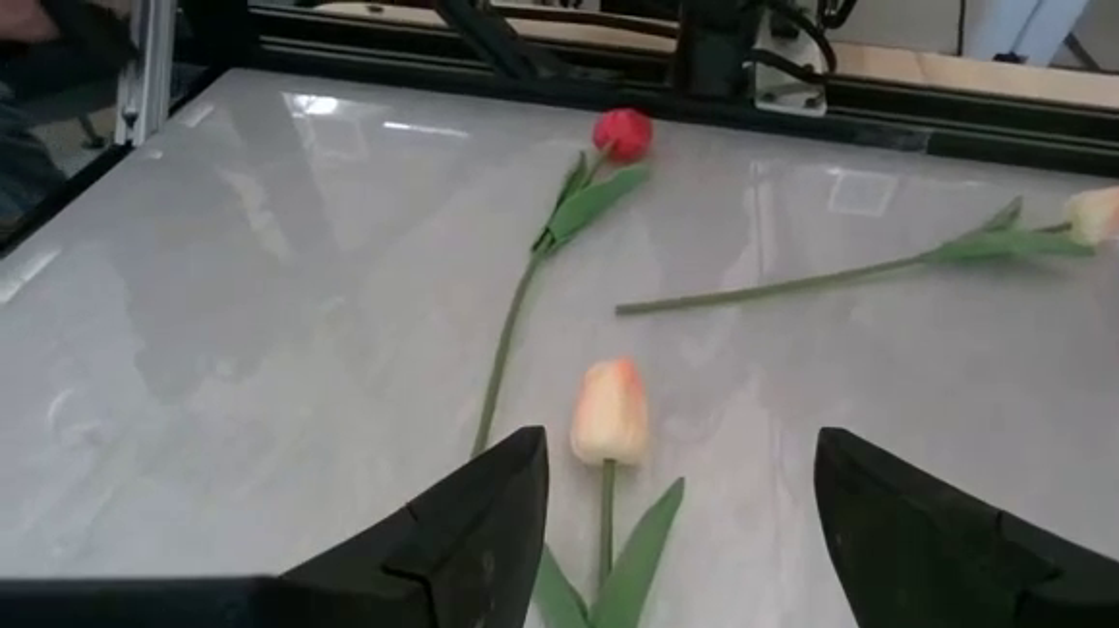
- To stretch a string straight from the camera to one object, which needs the longer string, the bloom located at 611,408 or the long leaf located at 590,201?
A: the bloom B: the long leaf
- B
- If this photo were flipped upside down, would the long leaf located at 590,201 appear above the bloom?
A: yes B: no
- B
- If a fog effect that thickens with distance were added to this image, which of the long leaf located at 590,201 or the bloom would look more washed out?
A: the long leaf B: the bloom
- A
